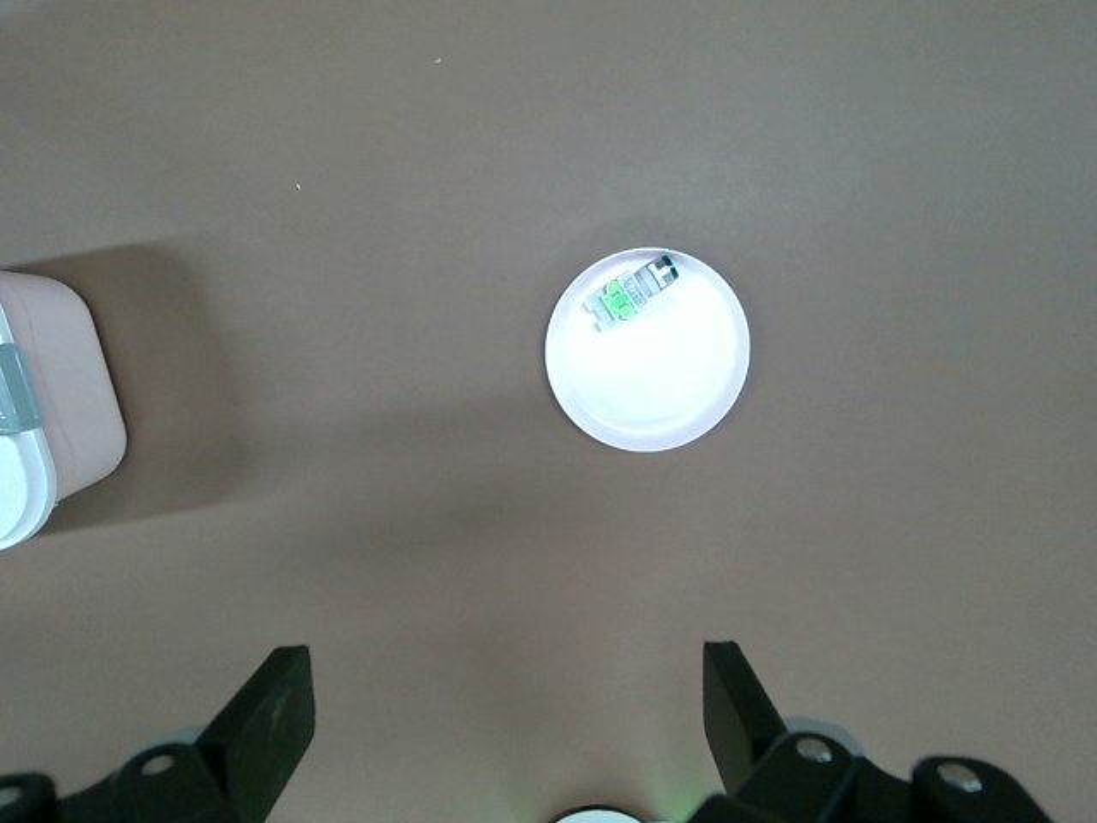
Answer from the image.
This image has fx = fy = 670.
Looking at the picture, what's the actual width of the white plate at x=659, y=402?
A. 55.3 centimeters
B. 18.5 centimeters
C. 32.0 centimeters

B. 18.5 centimeters

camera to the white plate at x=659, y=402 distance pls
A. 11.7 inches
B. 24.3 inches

B. 24.3 inches

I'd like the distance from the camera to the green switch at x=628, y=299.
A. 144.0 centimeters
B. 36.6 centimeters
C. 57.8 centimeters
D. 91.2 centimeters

C. 57.8 centimeters

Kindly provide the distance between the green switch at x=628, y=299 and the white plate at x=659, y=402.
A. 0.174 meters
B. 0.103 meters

B. 0.103 meters

